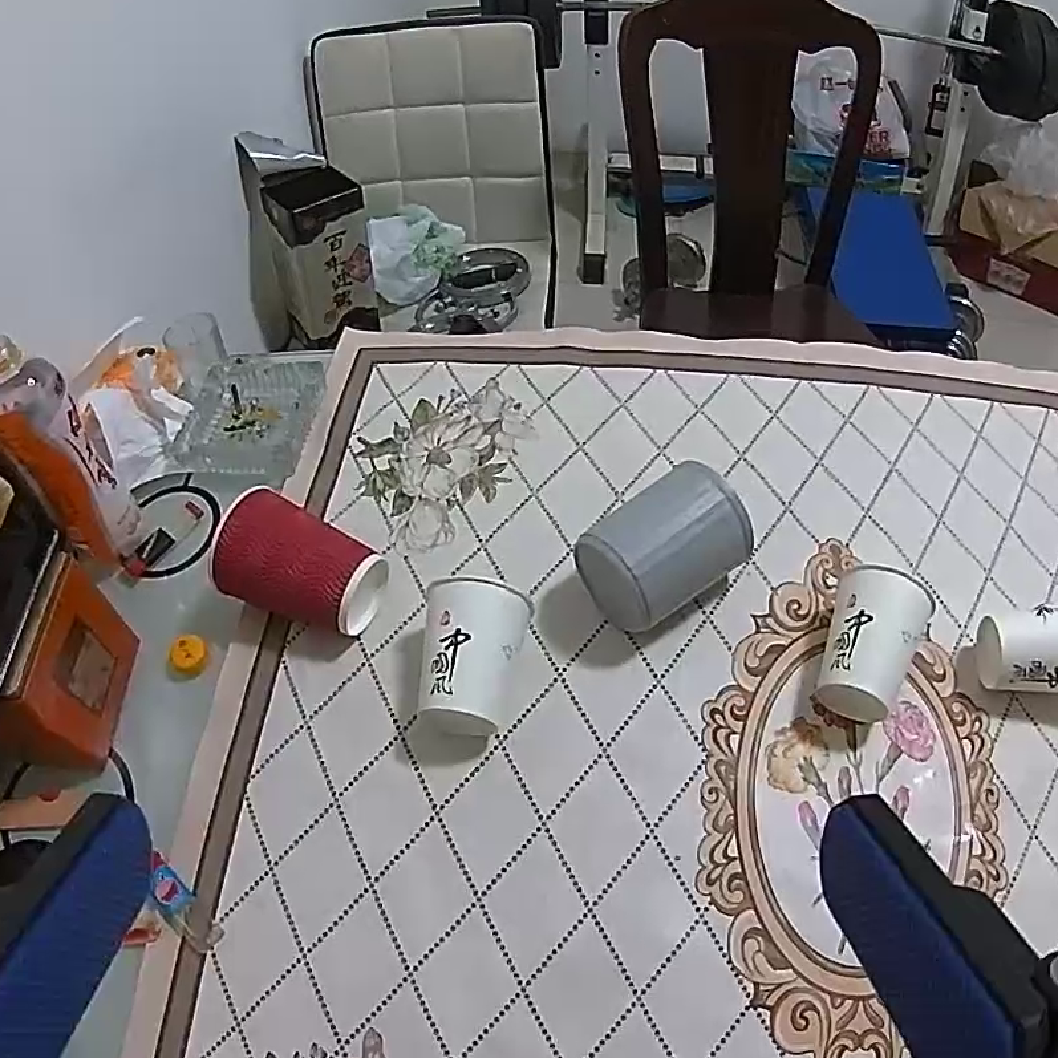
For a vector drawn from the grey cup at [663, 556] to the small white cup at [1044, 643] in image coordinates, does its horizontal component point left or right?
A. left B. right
B.

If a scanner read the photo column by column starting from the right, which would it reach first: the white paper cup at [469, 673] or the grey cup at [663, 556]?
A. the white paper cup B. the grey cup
B.

